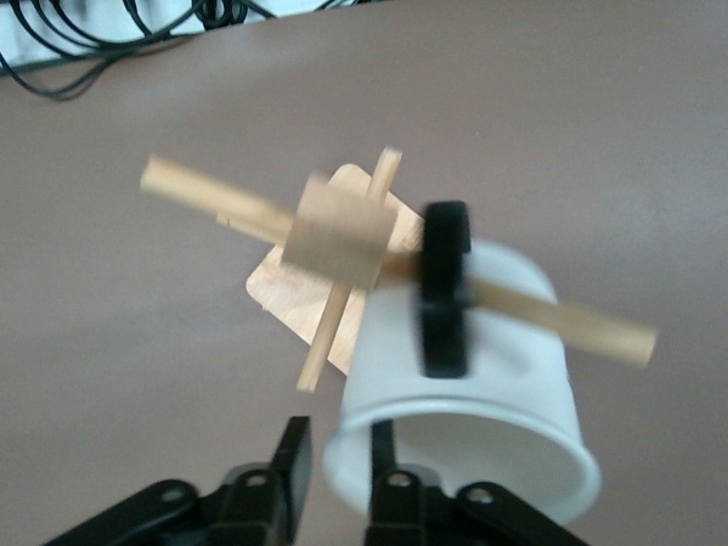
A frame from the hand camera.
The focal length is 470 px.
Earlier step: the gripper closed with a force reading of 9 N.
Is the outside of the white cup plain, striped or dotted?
Plain

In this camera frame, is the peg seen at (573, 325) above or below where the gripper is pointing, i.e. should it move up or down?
Up

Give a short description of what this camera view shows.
A white cup with a black handle is by a wooden stand with rods sticking out of it, on a plain brownish-grey surface. Black gripper parts reach in from the bottom edge. Some dark cables are visible in the top left corner.

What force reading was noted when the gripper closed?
The force reading was 9 N.

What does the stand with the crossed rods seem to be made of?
It seems to be made of light-coloured wood.

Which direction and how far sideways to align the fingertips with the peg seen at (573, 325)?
0.071 metres to the right

